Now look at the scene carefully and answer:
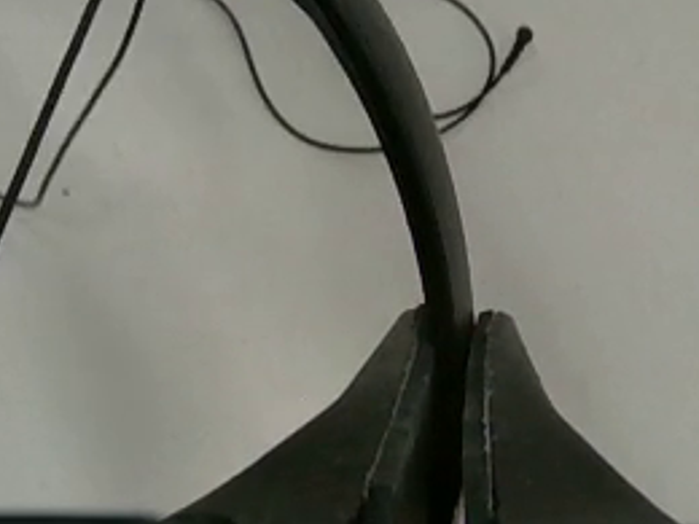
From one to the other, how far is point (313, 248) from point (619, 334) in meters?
0.140

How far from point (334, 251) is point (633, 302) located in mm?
135

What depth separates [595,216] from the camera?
478 millimetres

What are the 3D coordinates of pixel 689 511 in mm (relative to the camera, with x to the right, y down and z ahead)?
(144, 106, 435)

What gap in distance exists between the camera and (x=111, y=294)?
0.452m

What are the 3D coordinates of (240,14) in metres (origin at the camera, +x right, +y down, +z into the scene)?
(-0.050, -0.116, 0.501)

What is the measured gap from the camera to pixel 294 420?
1.439 ft

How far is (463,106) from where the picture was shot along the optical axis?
19.32 inches

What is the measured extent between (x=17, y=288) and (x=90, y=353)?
0.040 m

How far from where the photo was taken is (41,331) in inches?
17.49

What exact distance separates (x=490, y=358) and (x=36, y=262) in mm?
356

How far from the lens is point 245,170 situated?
1.555ft

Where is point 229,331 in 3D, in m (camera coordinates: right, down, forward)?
(-0.048, 0.029, 0.449)

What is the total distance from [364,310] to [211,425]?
7.9 cm

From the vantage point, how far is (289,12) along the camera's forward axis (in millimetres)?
502

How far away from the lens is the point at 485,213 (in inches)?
18.70

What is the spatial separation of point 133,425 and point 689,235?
0.259 m

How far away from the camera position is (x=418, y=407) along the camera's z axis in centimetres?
11.5
